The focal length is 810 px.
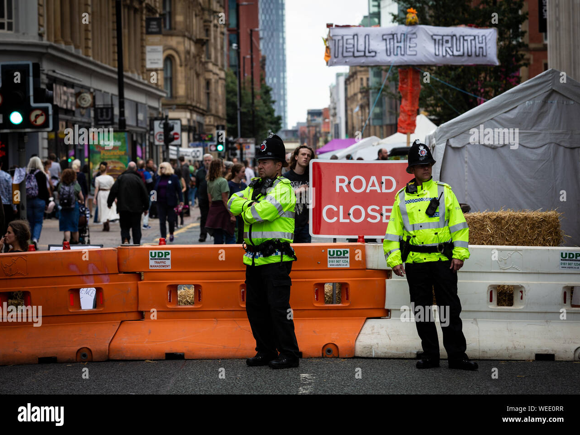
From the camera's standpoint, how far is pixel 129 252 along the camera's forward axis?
804cm

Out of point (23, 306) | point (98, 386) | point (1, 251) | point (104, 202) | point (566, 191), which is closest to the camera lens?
point (98, 386)

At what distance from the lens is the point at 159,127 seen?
2649 cm

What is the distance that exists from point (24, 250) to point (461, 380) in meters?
5.16

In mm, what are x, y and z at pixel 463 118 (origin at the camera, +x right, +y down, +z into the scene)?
(2964, -1684, 13865)

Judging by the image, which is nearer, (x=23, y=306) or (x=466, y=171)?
(x=23, y=306)

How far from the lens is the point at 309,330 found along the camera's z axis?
7922 millimetres

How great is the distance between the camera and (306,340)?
7840mm

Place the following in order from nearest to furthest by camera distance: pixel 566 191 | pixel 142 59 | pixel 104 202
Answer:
pixel 566 191
pixel 104 202
pixel 142 59

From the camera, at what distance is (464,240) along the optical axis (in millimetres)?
7139

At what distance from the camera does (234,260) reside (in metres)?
8.06

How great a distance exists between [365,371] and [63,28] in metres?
28.9

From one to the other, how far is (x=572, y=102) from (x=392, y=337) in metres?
7.75

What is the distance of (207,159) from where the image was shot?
20002 mm

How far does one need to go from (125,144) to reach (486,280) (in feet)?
67.1

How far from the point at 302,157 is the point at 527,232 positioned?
292cm

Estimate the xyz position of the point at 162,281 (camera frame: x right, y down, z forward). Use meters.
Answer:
(-1.26, 0.63, 8.02)

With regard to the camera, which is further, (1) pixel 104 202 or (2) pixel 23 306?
(1) pixel 104 202

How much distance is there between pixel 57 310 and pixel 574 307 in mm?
5031

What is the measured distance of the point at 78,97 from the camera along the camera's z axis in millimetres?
32882

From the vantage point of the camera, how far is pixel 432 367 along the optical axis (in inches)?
287

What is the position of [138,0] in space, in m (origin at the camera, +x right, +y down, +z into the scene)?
(-8.61, -12.29, 45.98)

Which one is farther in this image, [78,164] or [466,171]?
[78,164]
